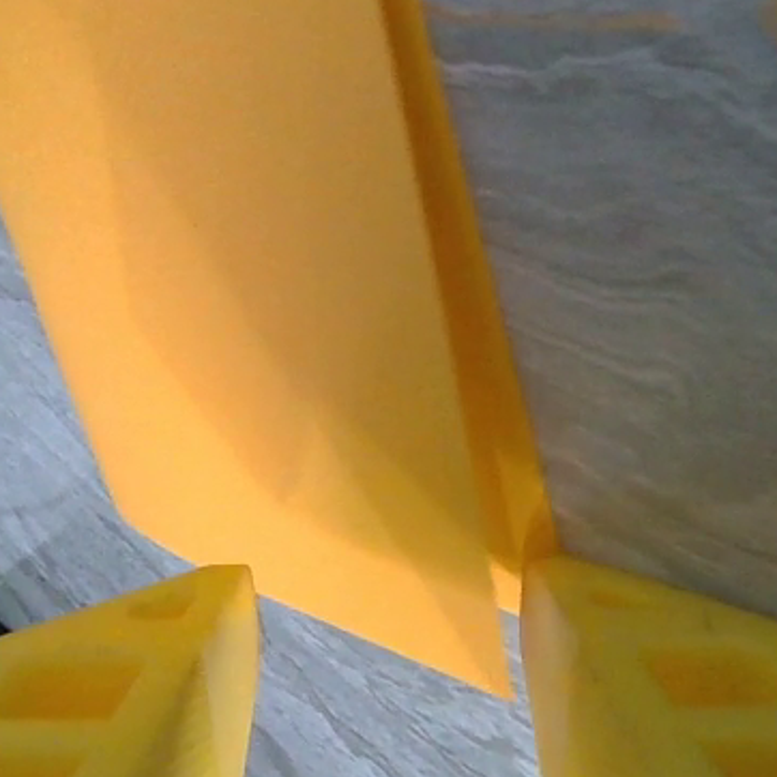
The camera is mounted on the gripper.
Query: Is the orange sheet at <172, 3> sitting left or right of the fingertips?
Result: Left
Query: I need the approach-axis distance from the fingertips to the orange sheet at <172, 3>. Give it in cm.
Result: 2.4 cm
